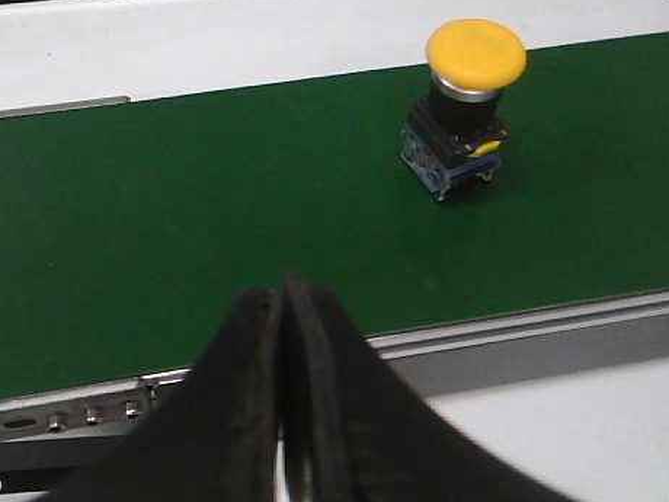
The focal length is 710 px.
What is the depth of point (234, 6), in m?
0.520
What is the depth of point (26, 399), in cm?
26.9
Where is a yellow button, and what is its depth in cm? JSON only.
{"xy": [479, 56], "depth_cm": 26.7}
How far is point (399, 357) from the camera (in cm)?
29.4
